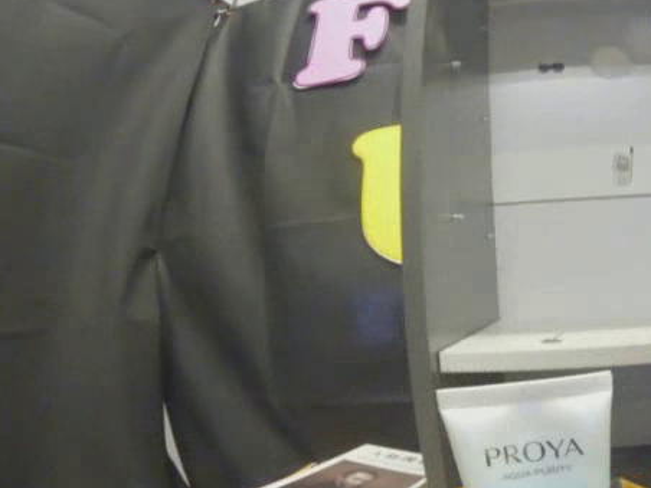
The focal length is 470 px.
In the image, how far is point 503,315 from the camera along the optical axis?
22.05 inches

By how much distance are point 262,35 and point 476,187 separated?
3.253ft

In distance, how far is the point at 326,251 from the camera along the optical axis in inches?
37.66

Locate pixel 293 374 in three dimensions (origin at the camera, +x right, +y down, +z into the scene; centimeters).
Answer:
(-8.7, 31.0, 97.0)

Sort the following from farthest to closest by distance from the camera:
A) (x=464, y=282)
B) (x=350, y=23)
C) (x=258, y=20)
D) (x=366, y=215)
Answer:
(x=258, y=20)
(x=350, y=23)
(x=366, y=215)
(x=464, y=282)

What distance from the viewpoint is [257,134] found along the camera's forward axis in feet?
3.613

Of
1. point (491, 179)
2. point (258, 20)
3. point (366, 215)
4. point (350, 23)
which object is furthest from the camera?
point (258, 20)

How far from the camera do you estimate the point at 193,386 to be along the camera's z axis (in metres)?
1.072

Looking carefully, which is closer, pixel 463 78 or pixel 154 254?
pixel 463 78

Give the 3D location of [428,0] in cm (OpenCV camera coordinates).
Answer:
(6.3, -23.4, 33.8)

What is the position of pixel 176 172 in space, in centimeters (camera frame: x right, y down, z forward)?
(-40.7, -20.3, 115.7)

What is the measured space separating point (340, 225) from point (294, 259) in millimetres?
132

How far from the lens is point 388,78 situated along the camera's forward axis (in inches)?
38.36

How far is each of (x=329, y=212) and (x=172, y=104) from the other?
60.2 centimetres

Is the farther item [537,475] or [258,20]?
[258,20]

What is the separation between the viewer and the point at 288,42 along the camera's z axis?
3.729 feet

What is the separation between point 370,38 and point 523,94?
1.871 feet

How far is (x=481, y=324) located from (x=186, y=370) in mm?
853

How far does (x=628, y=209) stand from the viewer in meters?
0.490

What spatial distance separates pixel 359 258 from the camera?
0.920 metres

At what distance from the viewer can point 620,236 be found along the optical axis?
1.613 feet

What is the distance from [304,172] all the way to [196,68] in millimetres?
576

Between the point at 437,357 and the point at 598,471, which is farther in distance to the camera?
the point at 437,357
